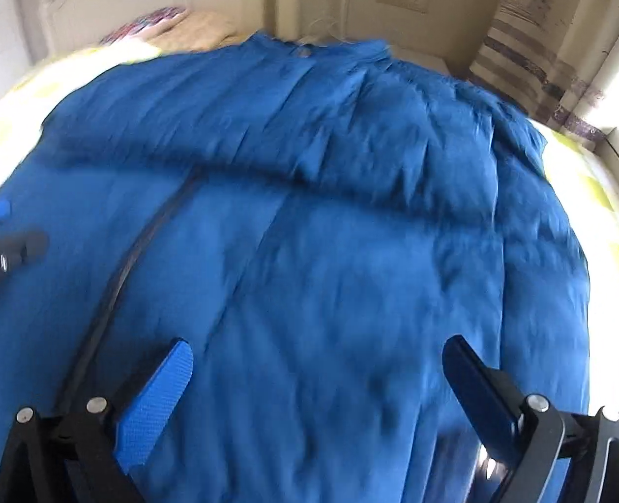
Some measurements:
- whether the surface at <412, 7> is farther from the viewer than the surface at <512, 282>
Write 1 for yes and 0 for no.
- 1
- whether the surface at <411, 214> is farther from the viewer than the surface at <247, 5>
Write 1 for yes and 0 for no.
- 0
- whether the surface at <552, 262> is farther from the viewer than the surface at <154, 483>
Write 1 for yes and 0 for no.
- 1
- what depth is the surface at <248, 289> at
- Roughly 5.4 inches.
- how far away is the surface at <552, 262> from the surface at <247, 5>
- Roughly 46.7 inches.
